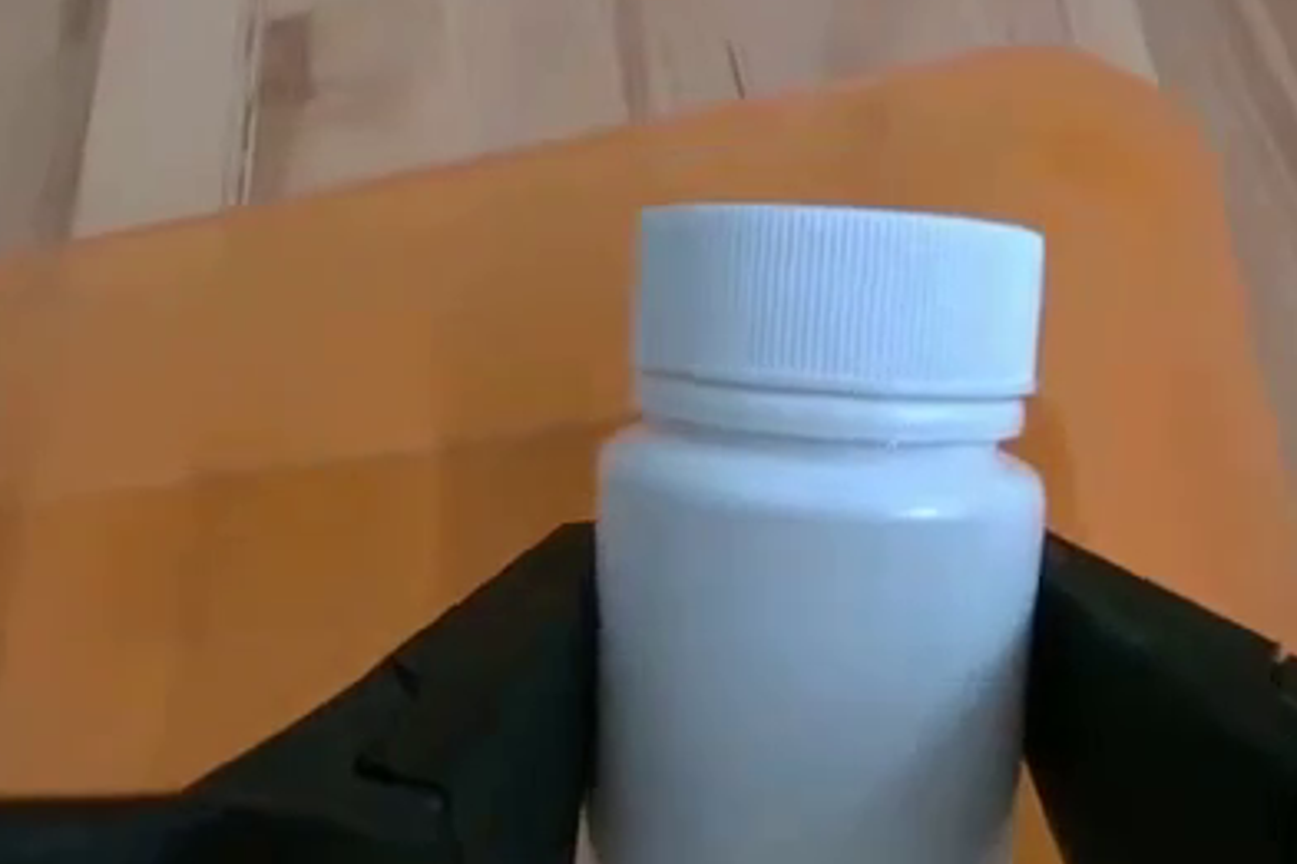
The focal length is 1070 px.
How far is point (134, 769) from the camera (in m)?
0.179
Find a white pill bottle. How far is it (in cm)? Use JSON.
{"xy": [818, 650], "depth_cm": 8.0}
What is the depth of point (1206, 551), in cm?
14.8
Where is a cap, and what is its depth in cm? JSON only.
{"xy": [835, 292], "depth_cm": 8.1}
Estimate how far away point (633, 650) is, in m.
0.086
